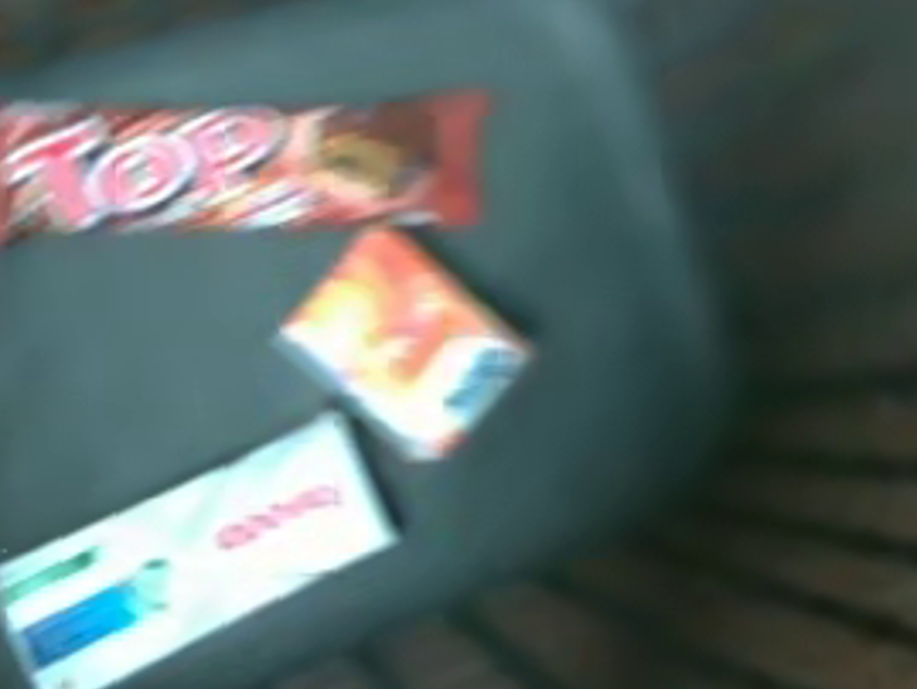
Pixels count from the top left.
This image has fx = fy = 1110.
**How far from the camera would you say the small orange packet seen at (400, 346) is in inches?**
15.5 in.

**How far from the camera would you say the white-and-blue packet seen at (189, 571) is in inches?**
14.7 in.

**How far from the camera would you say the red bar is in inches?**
15.6 in.

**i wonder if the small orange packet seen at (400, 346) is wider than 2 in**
Yes.

